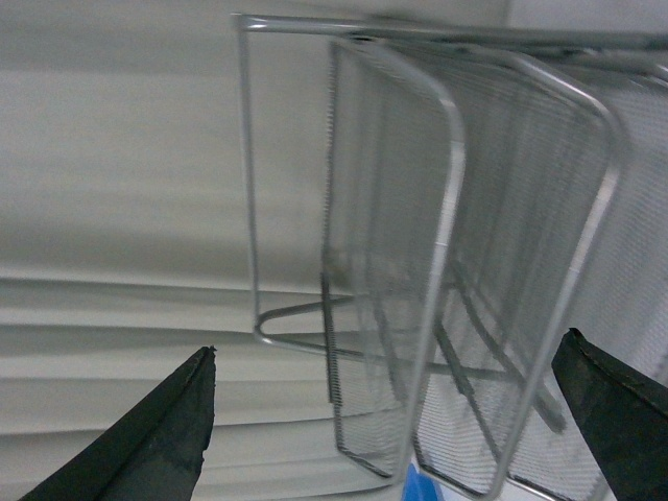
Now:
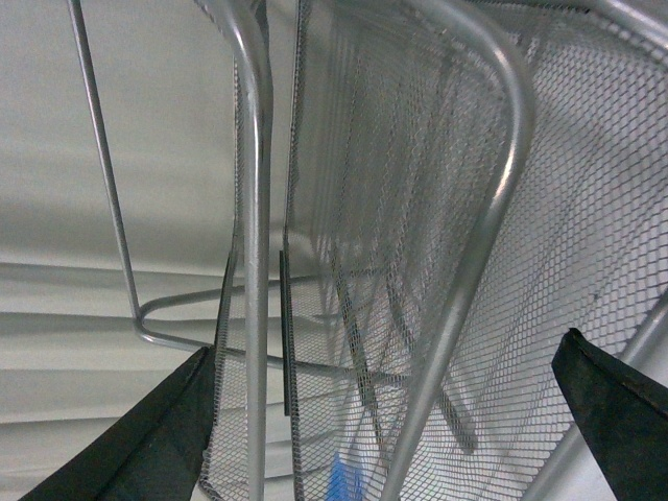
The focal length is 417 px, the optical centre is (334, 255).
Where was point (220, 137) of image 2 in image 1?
[313, 174]
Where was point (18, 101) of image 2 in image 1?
[159, 154]
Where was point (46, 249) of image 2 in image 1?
[170, 274]
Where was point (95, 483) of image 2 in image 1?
on the gripper
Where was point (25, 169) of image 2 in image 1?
[158, 208]
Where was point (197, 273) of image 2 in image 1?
[292, 291]
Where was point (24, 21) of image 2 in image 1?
[172, 94]
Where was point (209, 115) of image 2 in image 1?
[305, 156]
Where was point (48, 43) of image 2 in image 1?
[187, 108]
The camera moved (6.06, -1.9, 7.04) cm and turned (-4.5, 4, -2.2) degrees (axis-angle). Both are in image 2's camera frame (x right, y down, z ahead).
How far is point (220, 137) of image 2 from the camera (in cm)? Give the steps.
Match in image 1: (313, 174)
Lens distortion: small
With the camera's turn undone = (313, 174) rotated by (4.5, -4, 2.2) degrees = (287, 137)
Shift in x = 287 − 220 = 67 px
Pixels from centre = 287 − 334 = -47 px
Depth = (focal length × move right − pixels from centre × move ahead) ÷ shift = (417 × 6.06 − (-47) × 7.04) ÷ 67 = (2527.02 − (-330.88)) ÷ 67 = 2857.9 ÷ 67 = 42.7 cm
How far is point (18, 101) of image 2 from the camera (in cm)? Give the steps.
Match in image 1: (159, 154)
Lens distortion: small
With the camera's turn undone = (159, 154) rotated by (4.5, -4, 2.2) degrees = (124, 107)
Shift in x = 124 − 18 = 106 px
Pixels from centre = 124 − 334 = -210 px
Depth = (focal length × move right − pixels from centre × move ahead) ÷ shift = (417 × 6.06 − (-210) × 7.04) ÷ 106 = (2527.02 − (-1478.4)) ÷ 106 = 4005.42 ÷ 106 = 37.8 cm
